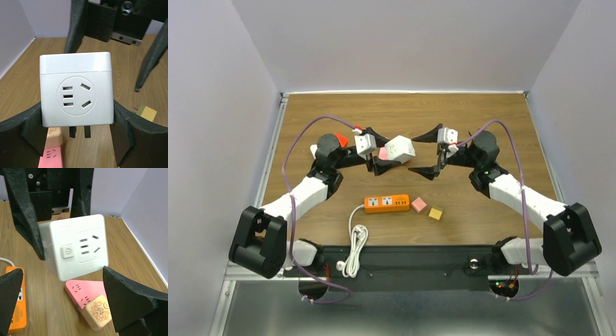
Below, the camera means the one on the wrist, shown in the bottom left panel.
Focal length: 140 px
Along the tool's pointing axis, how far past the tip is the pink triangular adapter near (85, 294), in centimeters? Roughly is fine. 8 cm.
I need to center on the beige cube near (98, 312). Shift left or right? Right, I think.
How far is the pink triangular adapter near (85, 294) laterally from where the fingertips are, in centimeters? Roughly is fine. Something like 6 cm right.
